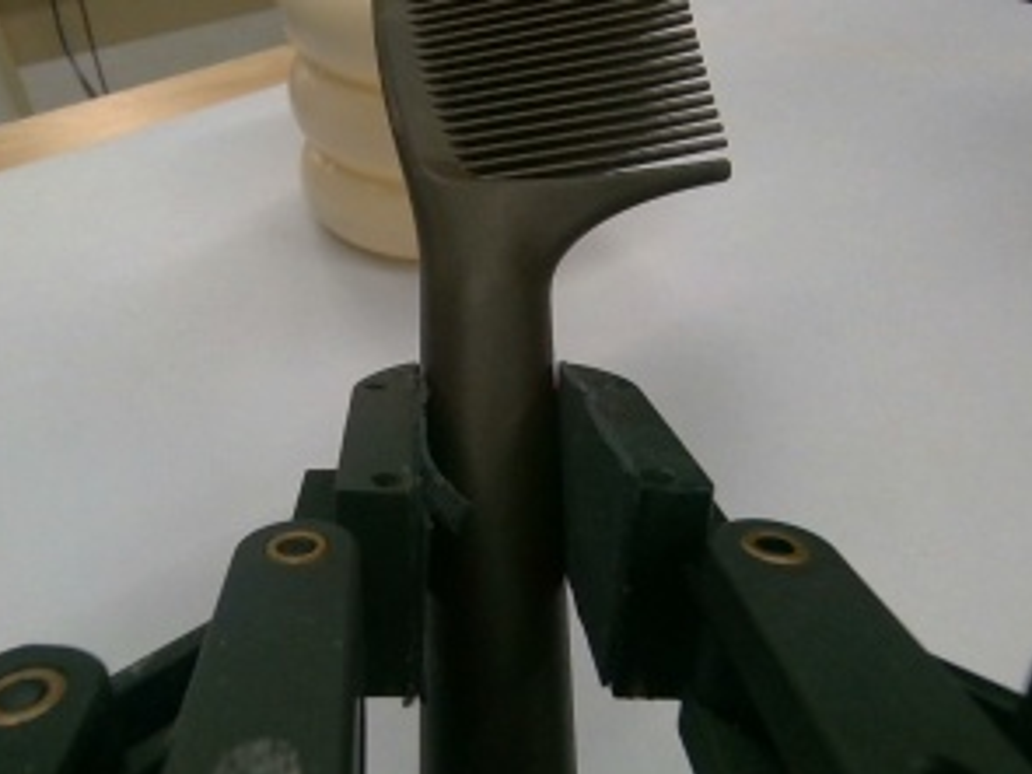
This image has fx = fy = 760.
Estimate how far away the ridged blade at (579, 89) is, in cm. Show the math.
Physical size: about 3.8 cm
Edge pixels: (425, 89), (708, 89)
Size in pixels = 708 - 425 = 283 px
Distance from the camera = focal length * physical size / size in pixels = 760 * 3.8 / 283 = 10.2 cm
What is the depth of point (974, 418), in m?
0.229
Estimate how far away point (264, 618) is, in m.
0.062
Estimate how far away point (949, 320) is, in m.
0.260
